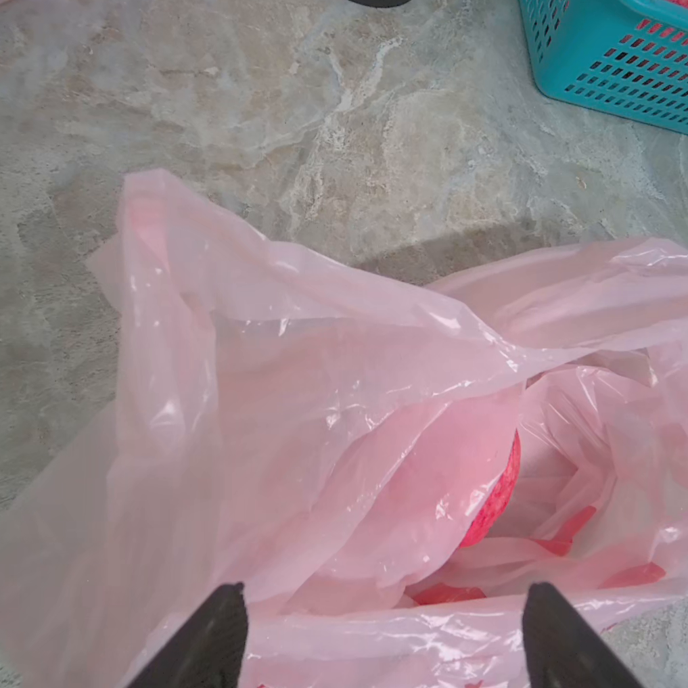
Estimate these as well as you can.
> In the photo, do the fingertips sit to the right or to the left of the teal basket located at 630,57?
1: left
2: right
1
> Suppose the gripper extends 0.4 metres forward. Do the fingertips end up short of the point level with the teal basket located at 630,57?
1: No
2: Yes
1
